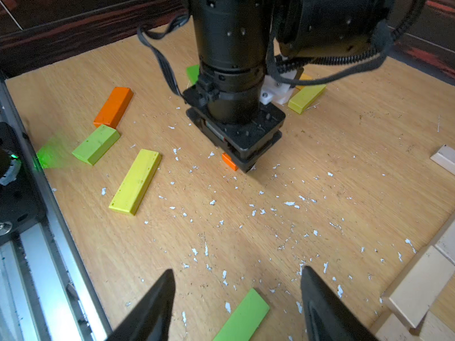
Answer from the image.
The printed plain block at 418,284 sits 8.1 inches from the camera.
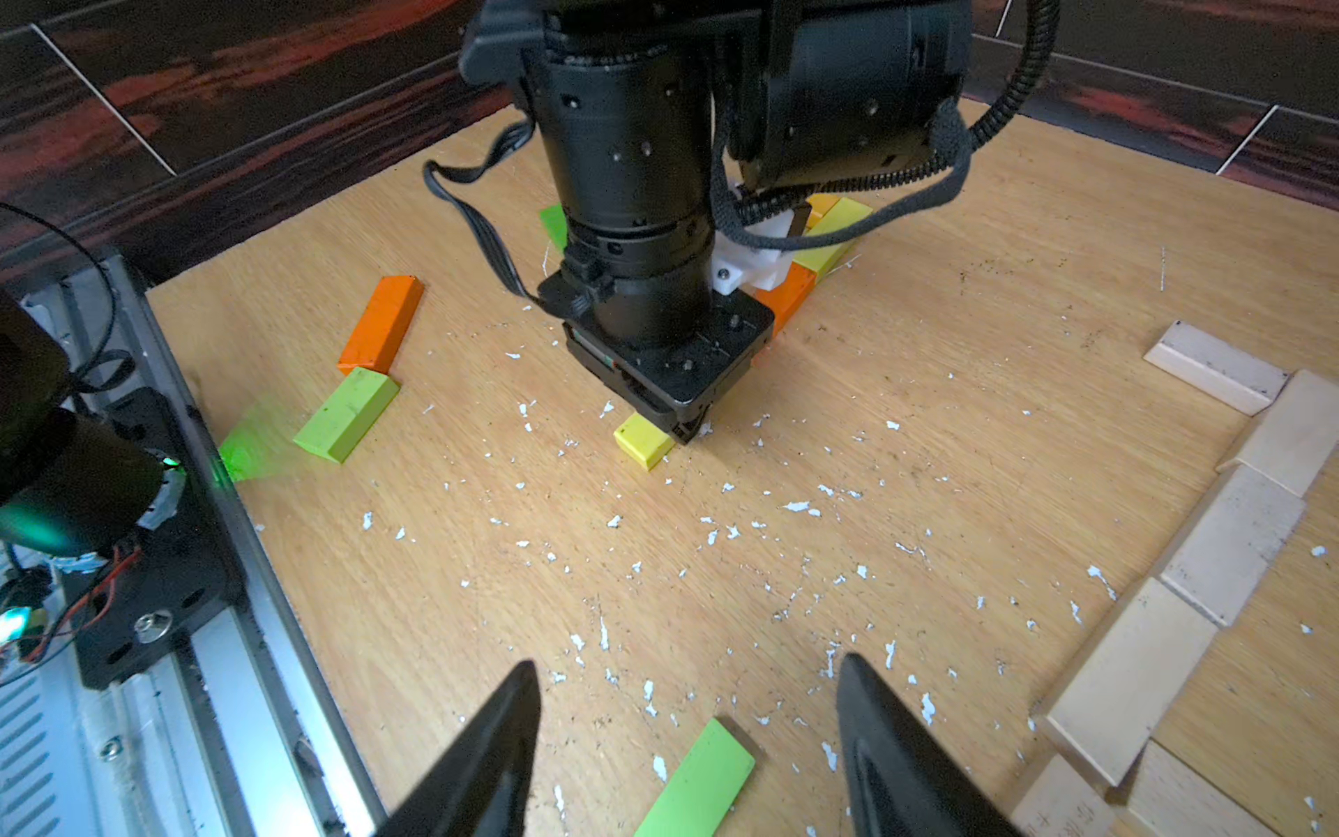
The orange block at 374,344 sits 13.5 inches from the camera.
